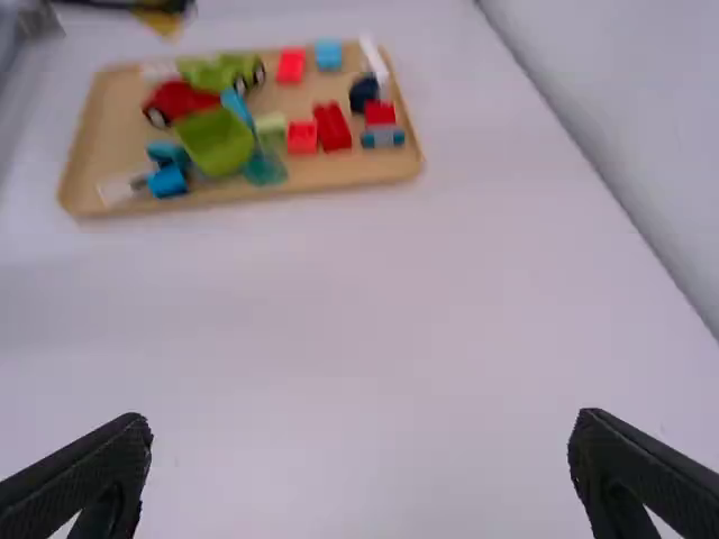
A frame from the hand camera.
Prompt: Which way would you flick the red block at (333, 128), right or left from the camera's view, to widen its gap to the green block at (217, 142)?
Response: right

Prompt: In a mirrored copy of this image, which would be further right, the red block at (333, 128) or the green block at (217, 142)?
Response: the green block

